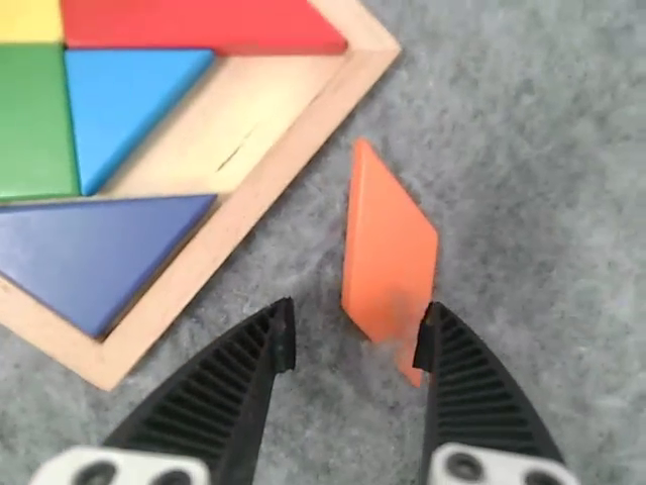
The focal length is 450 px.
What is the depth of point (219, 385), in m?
0.093
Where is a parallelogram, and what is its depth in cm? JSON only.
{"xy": [389, 244], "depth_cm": 13.5}
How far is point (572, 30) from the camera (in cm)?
14.5
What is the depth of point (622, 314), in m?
0.158
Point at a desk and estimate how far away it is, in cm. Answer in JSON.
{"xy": [545, 152], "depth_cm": 14.7}
